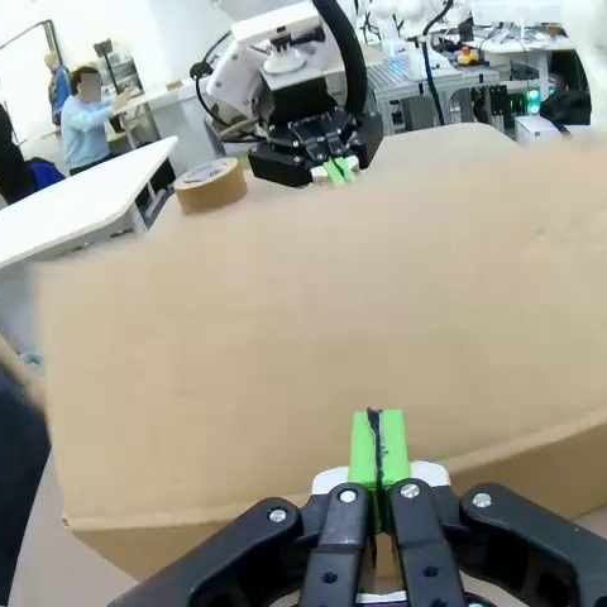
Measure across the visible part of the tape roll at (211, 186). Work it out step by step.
True span ~ 10.6 cm
Edges: (178, 197), (243, 174)
Span in the image = sqrt((243 - 178)**2 + (197 - 174)**2) = 69 px
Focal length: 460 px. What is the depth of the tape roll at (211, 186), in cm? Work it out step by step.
Depth = focal length * true span / span in the image = 460 * 10.6 / 69 = 70.7 cm
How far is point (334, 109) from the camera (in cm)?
39.7
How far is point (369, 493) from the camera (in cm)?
11.6
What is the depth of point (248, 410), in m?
0.169
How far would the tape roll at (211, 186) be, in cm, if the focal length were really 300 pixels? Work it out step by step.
Depth = focal length * true span / span in the image = 300 * 10.6 / 69 = 46.1 cm
